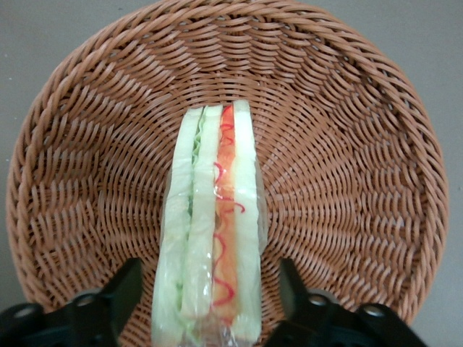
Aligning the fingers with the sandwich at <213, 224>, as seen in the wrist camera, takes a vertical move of 3 cm up.
